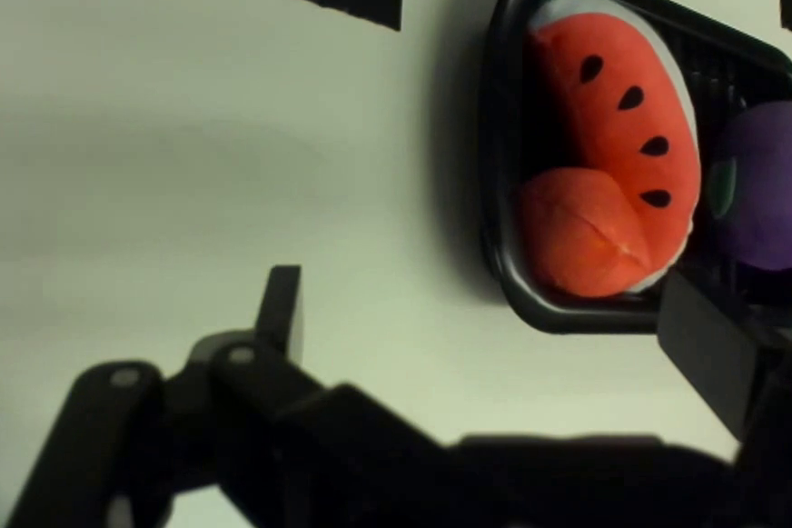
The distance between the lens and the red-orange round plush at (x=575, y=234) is 24.7 cm.
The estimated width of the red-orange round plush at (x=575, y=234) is 4.3 cm.
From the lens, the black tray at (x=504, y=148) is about 24.7 cm away.
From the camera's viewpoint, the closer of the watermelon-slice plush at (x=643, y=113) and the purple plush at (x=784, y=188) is the watermelon-slice plush.
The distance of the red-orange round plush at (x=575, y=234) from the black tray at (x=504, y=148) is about 4.1 cm.
